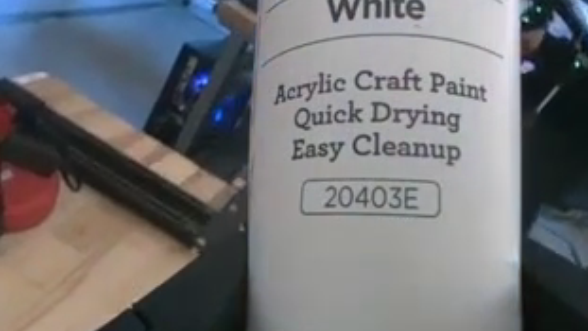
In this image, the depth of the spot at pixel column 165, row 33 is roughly 417.3 centimetres.
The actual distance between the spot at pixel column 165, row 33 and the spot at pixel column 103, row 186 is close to 363.5 centimetres.
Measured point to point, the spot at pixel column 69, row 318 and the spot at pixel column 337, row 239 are 50.6 centimetres apart.
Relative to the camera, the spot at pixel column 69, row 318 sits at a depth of 53.3 centimetres.
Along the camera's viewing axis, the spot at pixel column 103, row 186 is 71.6 centimetres out.
